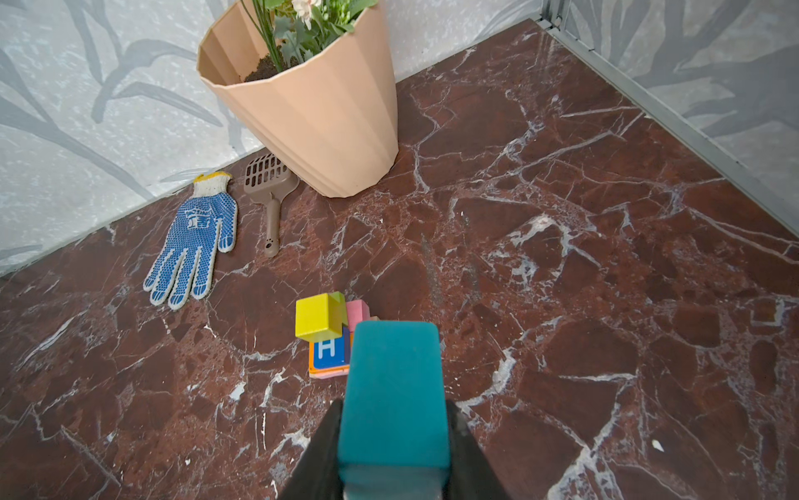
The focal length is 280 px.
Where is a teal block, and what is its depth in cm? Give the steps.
Pixel: (395, 433)
Endpoints: (343, 409), (445, 409)
Span in pixels = 445 − 343 = 102 px
Real span ≈ 2.9 cm
Distance from the camera = focal length × real span ÷ span in pixels = 280 × 2.9 ÷ 102 = 8.0 cm
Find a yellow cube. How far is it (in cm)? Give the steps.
Pixel: (320, 309)
Endpoints: (295, 320), (346, 315)
Span in pixels = √((346 − 295)² + (320 − 315)²) = 51 px
Real span ≈ 4.5 cm
Distance from the camera = focal length × real span ÷ span in pixels = 280 × 4.5 ÷ 51 = 24.7 cm
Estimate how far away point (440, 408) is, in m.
0.081
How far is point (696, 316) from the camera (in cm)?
24.3
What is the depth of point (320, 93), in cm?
25.0
